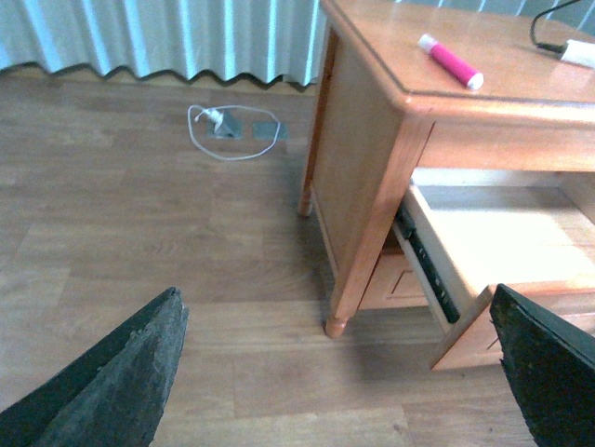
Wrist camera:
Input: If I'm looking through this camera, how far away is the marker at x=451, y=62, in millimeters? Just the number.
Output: 412
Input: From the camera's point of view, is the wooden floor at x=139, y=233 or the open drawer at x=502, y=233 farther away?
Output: wooden floor
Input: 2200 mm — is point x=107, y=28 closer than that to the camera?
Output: yep
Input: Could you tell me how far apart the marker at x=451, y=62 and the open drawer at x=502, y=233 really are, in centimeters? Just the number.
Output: 27.5
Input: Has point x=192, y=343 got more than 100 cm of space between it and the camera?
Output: nope
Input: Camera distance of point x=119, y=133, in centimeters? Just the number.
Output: 118.2
